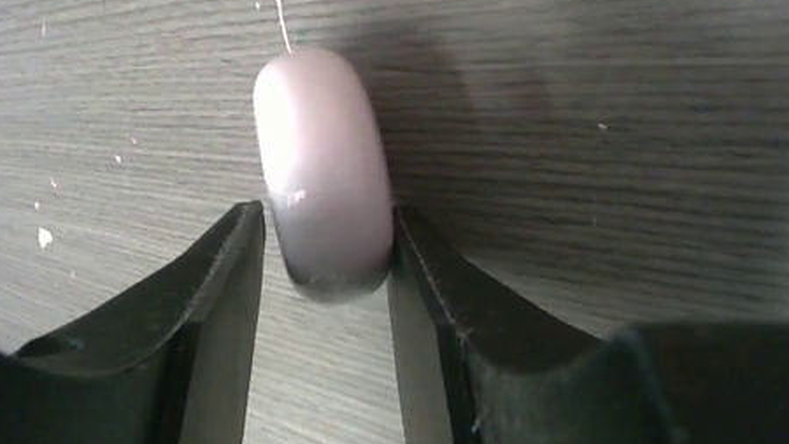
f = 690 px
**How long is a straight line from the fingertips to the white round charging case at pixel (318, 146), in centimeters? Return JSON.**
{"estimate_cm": 3.8}

